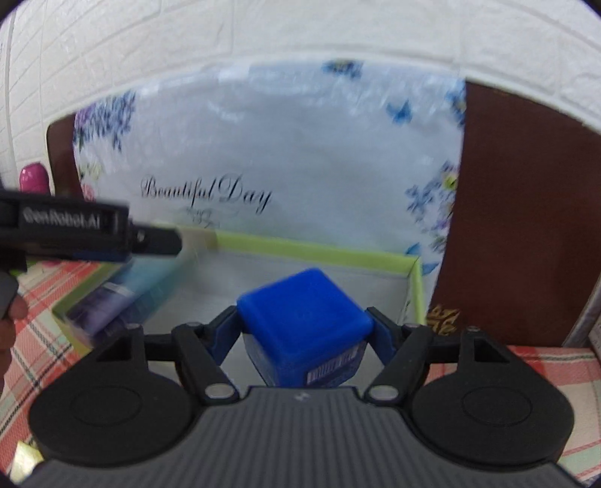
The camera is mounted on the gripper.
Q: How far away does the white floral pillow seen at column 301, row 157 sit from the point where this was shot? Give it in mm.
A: Somewhere near 220 millimeters.
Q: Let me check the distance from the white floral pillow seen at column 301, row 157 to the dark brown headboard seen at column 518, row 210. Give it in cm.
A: About 19.0 centimeters.
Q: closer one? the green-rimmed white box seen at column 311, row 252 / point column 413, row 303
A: Closer: point column 413, row 303
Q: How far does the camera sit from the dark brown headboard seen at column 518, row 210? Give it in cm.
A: It's 18.0 centimeters away.
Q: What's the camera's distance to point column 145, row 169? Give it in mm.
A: Maybe 275 millimeters.
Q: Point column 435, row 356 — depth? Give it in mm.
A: Depth: 80 millimeters.
